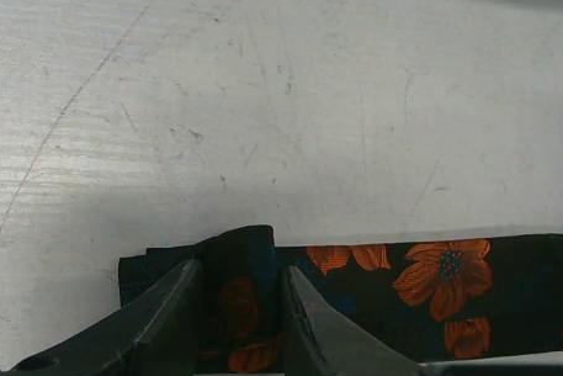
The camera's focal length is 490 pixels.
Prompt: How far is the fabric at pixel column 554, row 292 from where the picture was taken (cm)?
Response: 19.9cm

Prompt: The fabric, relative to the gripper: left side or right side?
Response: right

